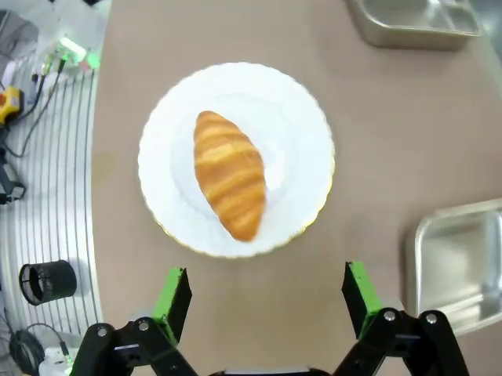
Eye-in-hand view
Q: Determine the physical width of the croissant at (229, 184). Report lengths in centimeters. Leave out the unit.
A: 6.8
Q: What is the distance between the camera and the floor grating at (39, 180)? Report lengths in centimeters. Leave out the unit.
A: 53.1
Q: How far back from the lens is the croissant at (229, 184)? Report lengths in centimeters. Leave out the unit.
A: 27.0
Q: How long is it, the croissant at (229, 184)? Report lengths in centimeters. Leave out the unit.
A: 12.5
